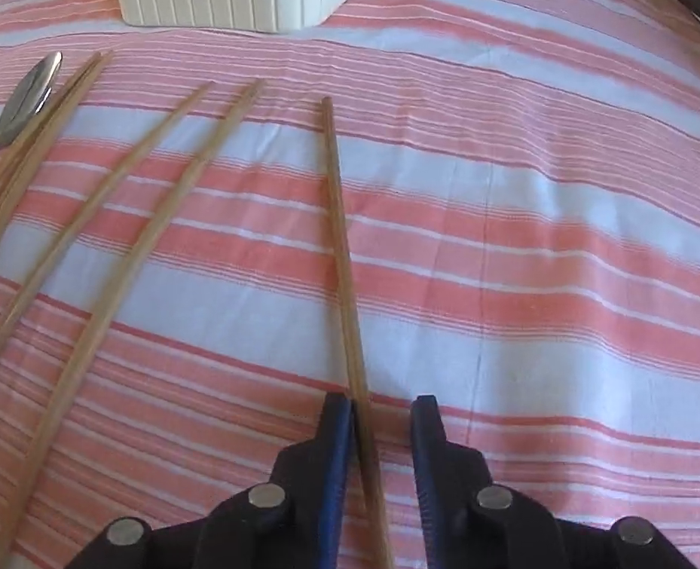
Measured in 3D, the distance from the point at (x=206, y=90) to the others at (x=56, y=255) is 0.112 meters.
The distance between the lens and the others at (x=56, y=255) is 0.153 meters.
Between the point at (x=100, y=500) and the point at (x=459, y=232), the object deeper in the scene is the point at (x=459, y=232).
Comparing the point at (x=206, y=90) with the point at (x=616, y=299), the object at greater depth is the point at (x=206, y=90).
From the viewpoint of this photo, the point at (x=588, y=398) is 0.126 meters away.
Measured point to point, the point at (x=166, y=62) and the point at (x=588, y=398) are 0.264 meters apart.
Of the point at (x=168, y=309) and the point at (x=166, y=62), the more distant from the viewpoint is the point at (x=166, y=62).
